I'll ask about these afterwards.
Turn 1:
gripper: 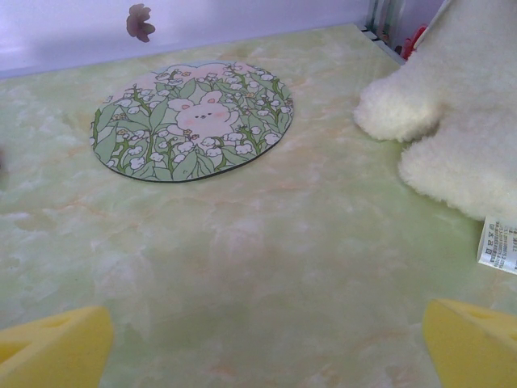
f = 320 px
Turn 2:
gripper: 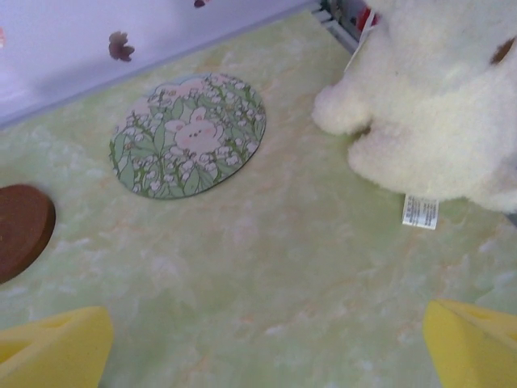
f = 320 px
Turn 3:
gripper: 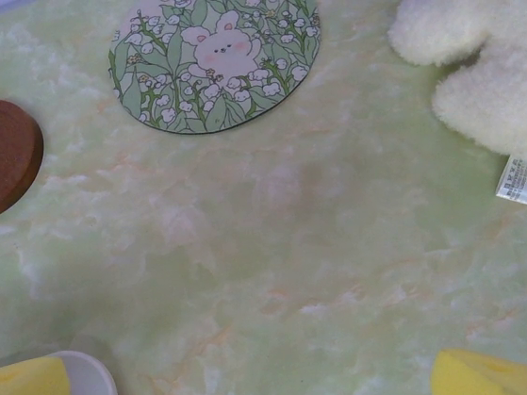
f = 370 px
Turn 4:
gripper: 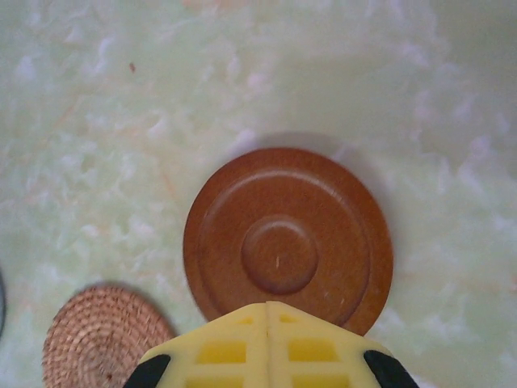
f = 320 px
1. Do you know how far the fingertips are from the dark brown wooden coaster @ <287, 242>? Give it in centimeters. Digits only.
7.1
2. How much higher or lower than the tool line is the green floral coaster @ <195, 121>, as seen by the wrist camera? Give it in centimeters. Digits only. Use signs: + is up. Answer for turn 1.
1.5
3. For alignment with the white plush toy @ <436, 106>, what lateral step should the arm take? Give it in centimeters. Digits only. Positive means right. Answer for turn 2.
11.3
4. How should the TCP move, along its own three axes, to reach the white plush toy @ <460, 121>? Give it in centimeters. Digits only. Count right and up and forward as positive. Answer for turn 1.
11.4, 3.5, 11.2
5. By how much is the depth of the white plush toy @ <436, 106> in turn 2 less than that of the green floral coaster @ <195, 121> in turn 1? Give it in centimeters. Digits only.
7.0
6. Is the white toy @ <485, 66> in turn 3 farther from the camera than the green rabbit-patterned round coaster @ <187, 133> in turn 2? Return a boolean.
false
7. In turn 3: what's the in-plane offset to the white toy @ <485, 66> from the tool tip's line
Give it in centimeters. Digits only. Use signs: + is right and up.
14.0, 6.8
